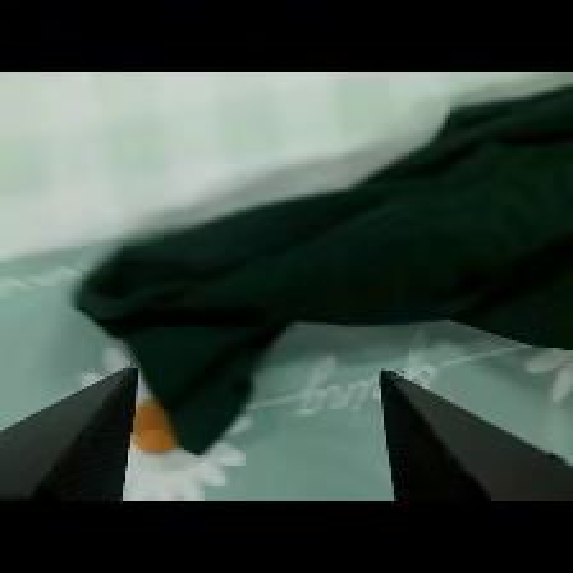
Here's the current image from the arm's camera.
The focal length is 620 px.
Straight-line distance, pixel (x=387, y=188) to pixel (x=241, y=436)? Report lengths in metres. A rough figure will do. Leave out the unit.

0.19

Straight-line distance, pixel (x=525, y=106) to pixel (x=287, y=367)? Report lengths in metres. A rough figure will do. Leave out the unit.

0.24

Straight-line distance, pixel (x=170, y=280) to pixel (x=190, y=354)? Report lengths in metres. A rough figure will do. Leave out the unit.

0.05

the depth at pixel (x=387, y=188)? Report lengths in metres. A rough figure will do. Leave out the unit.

0.42

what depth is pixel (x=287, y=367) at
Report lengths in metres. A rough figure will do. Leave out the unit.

0.41

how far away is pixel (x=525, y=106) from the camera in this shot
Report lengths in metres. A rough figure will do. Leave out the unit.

0.43

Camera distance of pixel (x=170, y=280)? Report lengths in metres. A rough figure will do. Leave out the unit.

0.39

